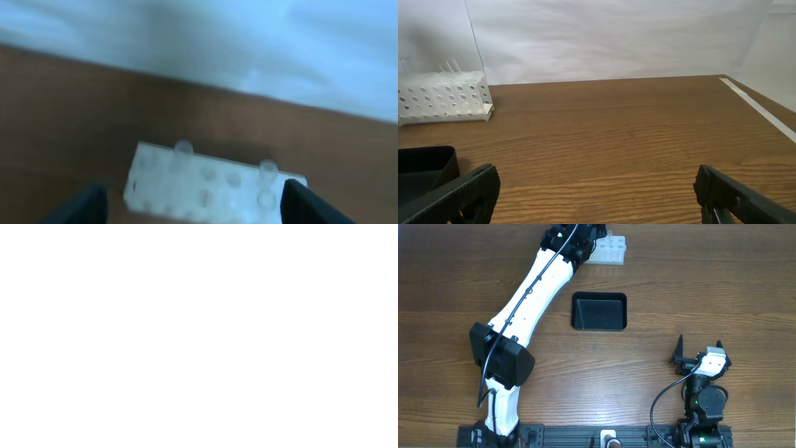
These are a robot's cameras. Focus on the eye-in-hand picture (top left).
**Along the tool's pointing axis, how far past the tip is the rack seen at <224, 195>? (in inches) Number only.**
5.2

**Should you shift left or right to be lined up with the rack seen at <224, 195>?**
right

